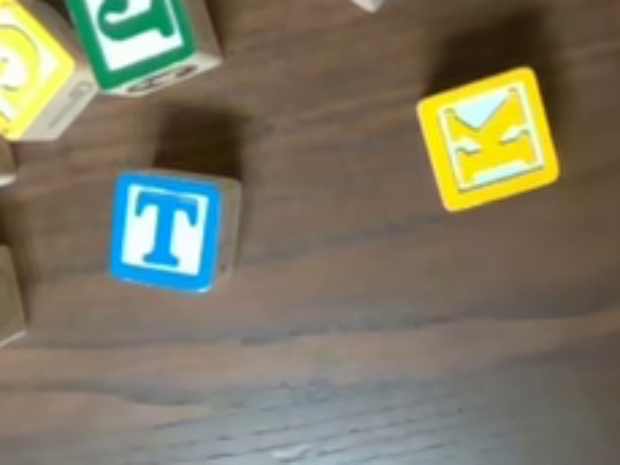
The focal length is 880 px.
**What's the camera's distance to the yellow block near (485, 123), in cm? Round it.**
Approx. 23 centimeters.

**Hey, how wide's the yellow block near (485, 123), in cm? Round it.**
Approx. 3 centimeters.

